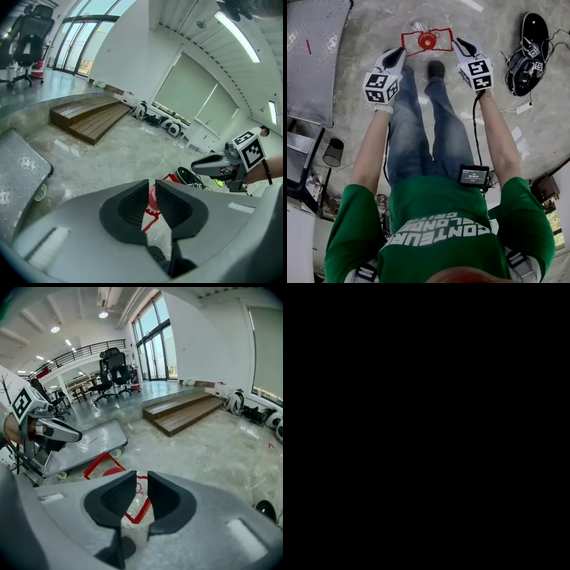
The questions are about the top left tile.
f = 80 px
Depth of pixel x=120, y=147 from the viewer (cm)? 106 centimeters
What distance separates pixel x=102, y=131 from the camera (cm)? 99 centimeters
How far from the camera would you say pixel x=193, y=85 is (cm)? 218 centimeters
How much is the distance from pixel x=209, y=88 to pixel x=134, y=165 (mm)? 3546 millimeters
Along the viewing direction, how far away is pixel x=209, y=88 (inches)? 83 inches
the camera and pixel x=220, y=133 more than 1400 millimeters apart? yes
